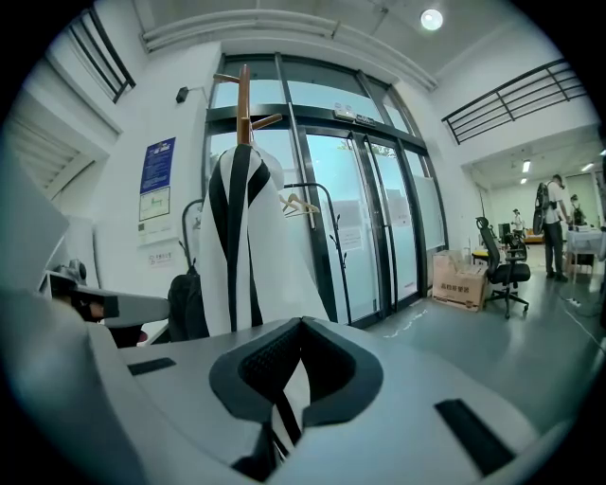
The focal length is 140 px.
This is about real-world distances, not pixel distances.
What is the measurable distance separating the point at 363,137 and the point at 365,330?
2383 mm

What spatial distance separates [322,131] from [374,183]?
2.846 feet

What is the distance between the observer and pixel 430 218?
1.890 meters

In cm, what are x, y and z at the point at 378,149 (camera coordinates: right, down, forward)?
(103.3, -131.3, 161.5)

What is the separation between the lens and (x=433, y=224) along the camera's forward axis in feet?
6.277

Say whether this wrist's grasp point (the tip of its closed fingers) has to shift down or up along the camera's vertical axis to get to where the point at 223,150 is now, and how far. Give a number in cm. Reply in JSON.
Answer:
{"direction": "up", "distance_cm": 99.5}

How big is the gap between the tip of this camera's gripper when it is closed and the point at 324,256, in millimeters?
1278

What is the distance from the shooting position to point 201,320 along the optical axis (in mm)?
616

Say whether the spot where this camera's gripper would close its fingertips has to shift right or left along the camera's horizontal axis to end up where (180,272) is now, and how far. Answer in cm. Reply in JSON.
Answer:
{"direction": "left", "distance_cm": 81.5}

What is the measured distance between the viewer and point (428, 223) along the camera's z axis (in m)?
1.863

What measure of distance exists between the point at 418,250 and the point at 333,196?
1.520 meters

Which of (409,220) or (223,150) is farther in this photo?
(409,220)

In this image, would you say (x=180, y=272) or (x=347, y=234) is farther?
(x=347, y=234)

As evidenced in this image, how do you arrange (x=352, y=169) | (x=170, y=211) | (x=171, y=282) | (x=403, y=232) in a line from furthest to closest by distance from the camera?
(x=403, y=232)
(x=352, y=169)
(x=170, y=211)
(x=171, y=282)

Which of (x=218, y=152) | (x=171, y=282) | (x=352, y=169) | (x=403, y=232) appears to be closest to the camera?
(x=171, y=282)

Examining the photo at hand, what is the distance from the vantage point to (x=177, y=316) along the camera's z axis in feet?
2.022

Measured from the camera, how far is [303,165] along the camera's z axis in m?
1.263

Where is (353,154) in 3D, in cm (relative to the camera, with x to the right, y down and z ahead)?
(61.1, -108.4, 150.5)

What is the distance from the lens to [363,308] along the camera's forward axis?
4.943ft

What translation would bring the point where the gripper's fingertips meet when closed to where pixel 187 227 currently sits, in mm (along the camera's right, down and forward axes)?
(-771, -168, 700)

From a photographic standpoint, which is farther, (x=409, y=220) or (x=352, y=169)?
(x=409, y=220)

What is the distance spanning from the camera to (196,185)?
3.165 ft

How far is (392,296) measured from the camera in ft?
5.216

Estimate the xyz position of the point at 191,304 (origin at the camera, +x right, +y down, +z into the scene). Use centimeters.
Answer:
(-61.4, 33.0, 64.1)

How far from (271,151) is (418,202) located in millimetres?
2071

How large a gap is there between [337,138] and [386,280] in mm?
1811

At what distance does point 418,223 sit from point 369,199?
3.094ft
